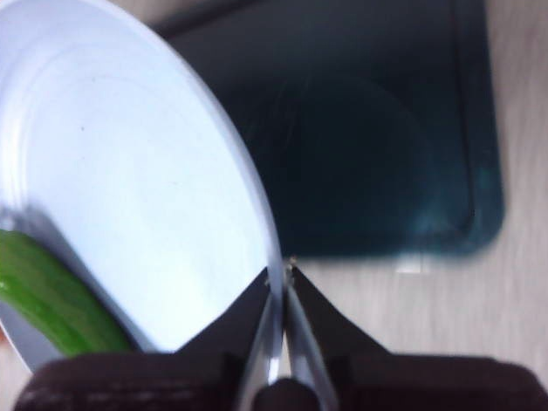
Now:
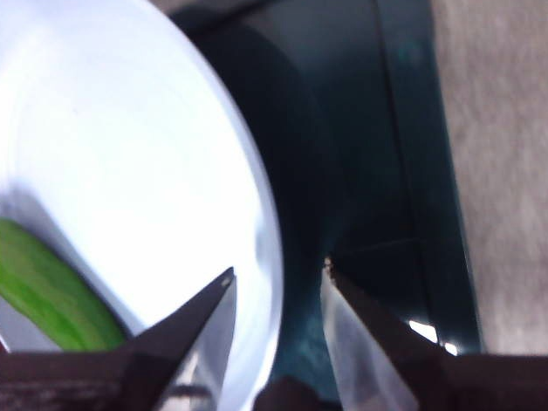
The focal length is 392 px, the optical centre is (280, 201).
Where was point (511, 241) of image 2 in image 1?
[521, 110]
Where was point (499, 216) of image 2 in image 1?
[515, 94]
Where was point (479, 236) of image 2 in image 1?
[501, 109]
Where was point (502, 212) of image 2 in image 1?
[516, 91]
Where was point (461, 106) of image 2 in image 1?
[494, 23]
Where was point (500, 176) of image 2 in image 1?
[517, 68]
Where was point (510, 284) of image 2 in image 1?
[519, 140]
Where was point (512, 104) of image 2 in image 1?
[526, 21]
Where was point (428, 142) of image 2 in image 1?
[473, 46]
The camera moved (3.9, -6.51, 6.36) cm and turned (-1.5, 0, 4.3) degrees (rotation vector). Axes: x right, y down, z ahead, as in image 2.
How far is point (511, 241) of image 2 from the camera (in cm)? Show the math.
In image 1: (521, 110)
Lens distortion: small
Corrected for the turn = (521, 110) rotated by (1.5, 0, -4.3) degrees = (515, 81)
Shift in y = 81 - 241 = -160 px
Pixels from centre = 81 - 201 = -120 px
Depth = (focal length · move down - pixels from centre · move ahead) / shift = (392 · (-6.51) - (-120) · 6.36) / (-160) = (-2551.92 - (-763.2)) / (-160) = -1788.72 / (-160) = 11.2 cm
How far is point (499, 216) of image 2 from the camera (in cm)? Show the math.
In image 1: (515, 94)
Lens distortion: small
Corrected for the turn = (515, 94) rotated by (1.5, 0, -4.3) degrees = (508, 65)
Shift in y = 65 - 216 = -151 px
Pixels from centre = 65 - 201 = -136 px
Depth = (focal length · move down - pixels from centre · move ahead) / shift = (392 · (-6.51) - (-136) · 6.36) / (-151) = (-2551.92 - (-864.96)) / (-151) = -1686.96 / (-151) = 11.2 cm
